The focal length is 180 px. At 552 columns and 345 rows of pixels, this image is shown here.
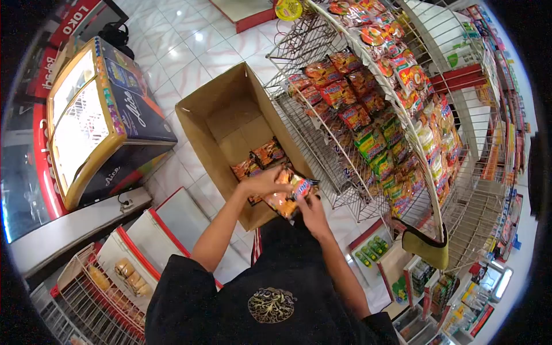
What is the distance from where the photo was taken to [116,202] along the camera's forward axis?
0.832m

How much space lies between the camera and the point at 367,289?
162.8 cm

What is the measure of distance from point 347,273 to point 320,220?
0.536 ft

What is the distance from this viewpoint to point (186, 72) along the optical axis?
1.188 m

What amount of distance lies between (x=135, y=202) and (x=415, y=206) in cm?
174.7

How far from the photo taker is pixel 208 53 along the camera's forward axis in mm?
1178

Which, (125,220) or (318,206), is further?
(125,220)

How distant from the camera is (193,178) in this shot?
130.8 centimetres

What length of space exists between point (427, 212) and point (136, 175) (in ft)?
5.597

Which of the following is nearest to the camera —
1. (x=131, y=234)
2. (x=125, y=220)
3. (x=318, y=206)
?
(x=318, y=206)

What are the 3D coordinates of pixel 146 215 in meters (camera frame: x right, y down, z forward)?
(-0.682, 0.216, 0.763)

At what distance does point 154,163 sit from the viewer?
1.082 m

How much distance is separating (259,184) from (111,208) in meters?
1.044

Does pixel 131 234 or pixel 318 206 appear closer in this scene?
pixel 318 206

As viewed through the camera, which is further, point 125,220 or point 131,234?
point 125,220

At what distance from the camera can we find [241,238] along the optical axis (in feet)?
4.438

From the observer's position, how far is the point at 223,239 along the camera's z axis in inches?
15.67

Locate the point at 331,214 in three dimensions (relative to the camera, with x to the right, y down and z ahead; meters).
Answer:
(0.545, 0.354, 1.537)

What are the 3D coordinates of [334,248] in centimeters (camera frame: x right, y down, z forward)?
(15.6, 18.1, 40.0)

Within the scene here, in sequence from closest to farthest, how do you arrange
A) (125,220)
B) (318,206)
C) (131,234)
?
(318,206), (131,234), (125,220)

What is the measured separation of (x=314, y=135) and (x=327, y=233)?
990 mm

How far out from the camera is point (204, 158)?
564mm

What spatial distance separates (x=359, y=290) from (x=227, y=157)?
0.762 meters
